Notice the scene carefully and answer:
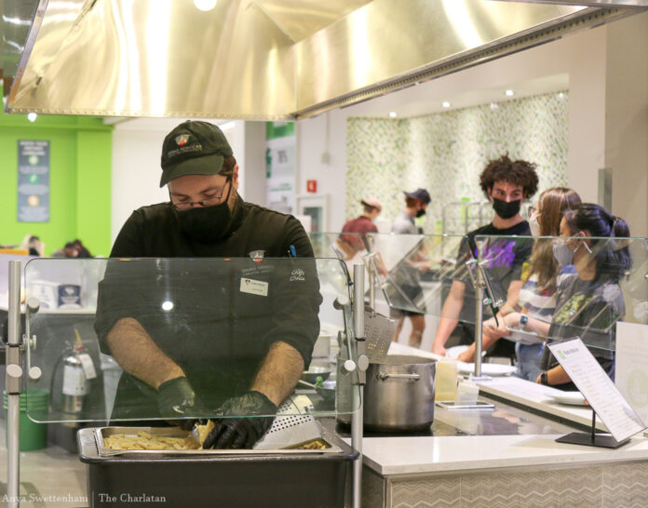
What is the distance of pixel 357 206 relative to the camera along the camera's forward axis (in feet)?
35.4

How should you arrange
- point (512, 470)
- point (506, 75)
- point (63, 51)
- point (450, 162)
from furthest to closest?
1. point (450, 162)
2. point (506, 75)
3. point (63, 51)
4. point (512, 470)

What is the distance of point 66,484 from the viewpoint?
2066mm

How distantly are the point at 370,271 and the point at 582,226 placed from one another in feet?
3.54

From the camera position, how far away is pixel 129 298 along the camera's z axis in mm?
1728

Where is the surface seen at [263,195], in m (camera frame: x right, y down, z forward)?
(-0.97, -0.93, 13.33)

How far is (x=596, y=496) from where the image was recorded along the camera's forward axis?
215 centimetres

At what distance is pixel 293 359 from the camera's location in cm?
176

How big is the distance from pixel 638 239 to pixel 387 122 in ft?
27.6

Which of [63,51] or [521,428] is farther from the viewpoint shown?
[63,51]

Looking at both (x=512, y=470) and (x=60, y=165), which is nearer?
(x=512, y=470)

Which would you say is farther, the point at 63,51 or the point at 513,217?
the point at 513,217

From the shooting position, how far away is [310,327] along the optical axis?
1805mm

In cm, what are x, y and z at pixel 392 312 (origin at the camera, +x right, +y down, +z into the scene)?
(60, 51, 732)

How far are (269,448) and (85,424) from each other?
2329 mm

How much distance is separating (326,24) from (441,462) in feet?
5.74

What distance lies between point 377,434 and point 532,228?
8.53ft

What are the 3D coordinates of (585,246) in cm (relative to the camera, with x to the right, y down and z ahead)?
(85, -3, 272)

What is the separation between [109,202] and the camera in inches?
620

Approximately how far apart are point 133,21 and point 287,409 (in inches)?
74.2

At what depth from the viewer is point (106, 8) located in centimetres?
297

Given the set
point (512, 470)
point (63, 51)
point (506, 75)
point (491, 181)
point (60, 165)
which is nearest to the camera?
point (512, 470)

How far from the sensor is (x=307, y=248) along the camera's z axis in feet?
7.75
